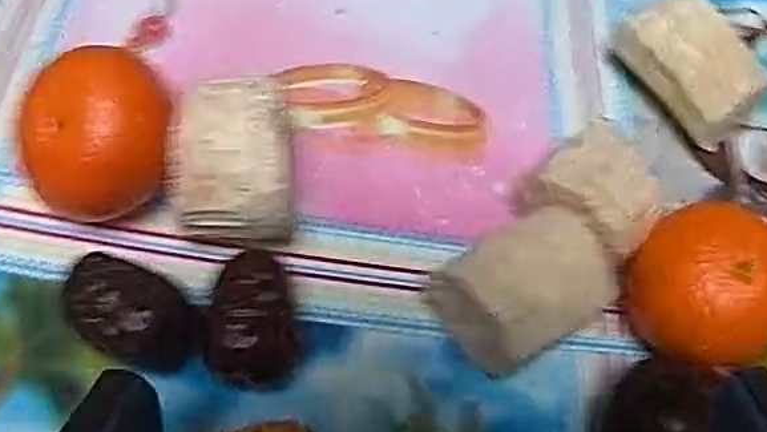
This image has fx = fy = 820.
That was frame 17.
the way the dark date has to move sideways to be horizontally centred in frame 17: right.
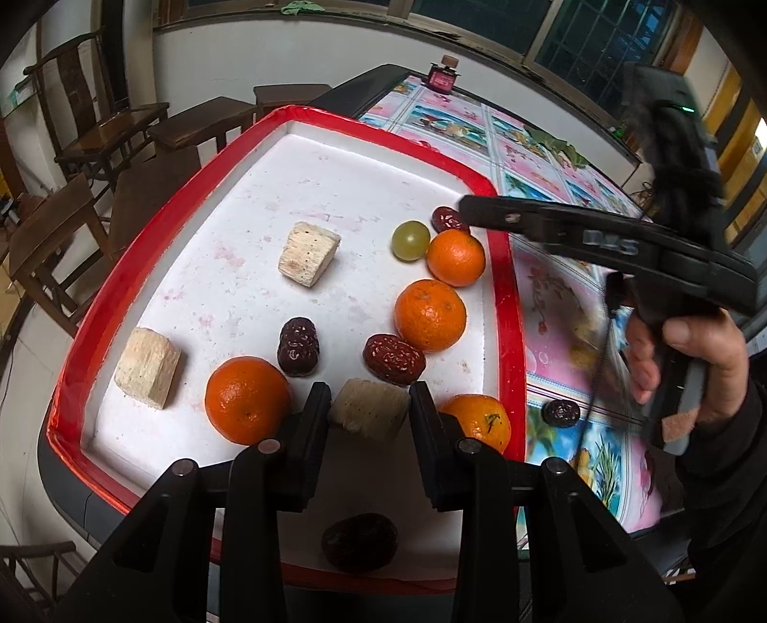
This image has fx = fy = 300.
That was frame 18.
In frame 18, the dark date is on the right.
